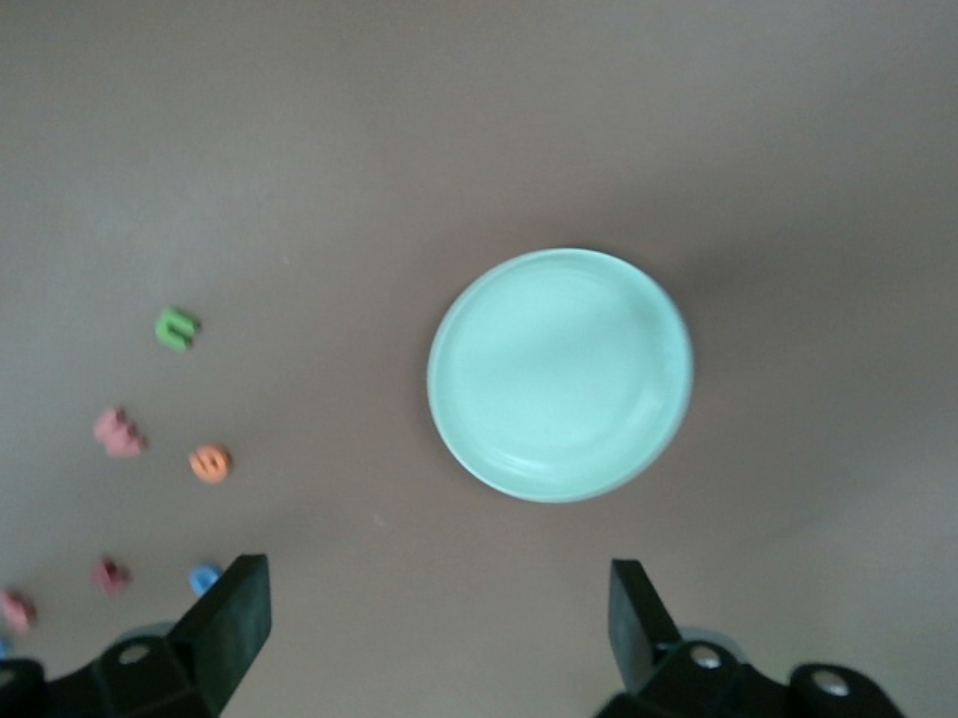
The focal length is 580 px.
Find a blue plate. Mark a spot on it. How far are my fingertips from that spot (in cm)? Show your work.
Where the fingertips would meet: at (444, 572), depth ≈ 16.4 cm
Blue plate: at (560, 377), depth ≈ 45.2 cm
Forward = object depth - fingertip depth = 45.2 - 16.4 = 28.8 cm
Right of the fingertips ≈ 7.1 cm
Down from the fingertips ≈ -4.7 cm
Straight-line distance = sqrt(forward^2 + right^2 + down^2) = sqrt(28.8^2 + 7.1^2 + (-4.7)^2) = 30.0 cm
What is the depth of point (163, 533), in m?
0.473
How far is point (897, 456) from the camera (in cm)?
50.0
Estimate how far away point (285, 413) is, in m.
0.451
